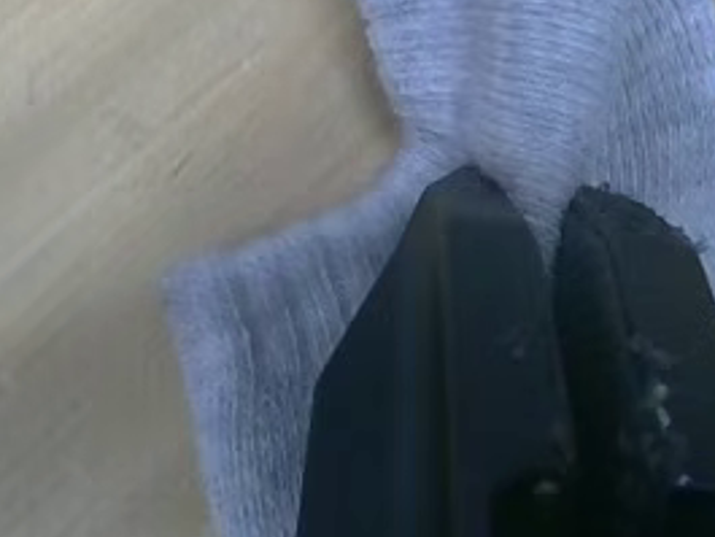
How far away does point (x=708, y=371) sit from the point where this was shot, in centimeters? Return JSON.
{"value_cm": 7.0}
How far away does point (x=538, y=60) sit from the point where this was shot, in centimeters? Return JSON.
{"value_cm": 9.7}
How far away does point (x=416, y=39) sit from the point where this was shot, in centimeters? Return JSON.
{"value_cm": 10.7}
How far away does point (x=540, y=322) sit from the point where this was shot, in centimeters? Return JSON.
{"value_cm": 7.3}
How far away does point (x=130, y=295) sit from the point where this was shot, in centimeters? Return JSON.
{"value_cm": 12.5}
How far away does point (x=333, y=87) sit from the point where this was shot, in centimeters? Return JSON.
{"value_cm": 13.2}
